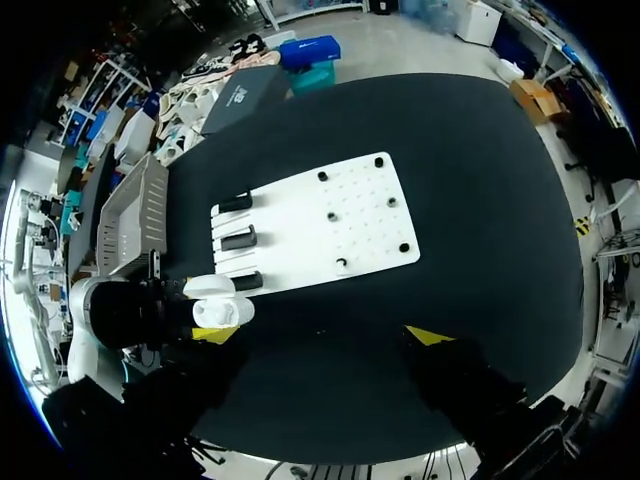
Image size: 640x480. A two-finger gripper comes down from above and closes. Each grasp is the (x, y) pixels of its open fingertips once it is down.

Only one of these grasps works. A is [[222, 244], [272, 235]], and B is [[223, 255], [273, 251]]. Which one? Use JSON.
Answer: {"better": "A", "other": "slips"}

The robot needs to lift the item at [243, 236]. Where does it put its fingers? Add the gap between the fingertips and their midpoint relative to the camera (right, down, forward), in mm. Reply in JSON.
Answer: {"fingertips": [[248, 256], [256, 220]], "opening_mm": 52, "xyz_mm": [-103, -18, 289]}

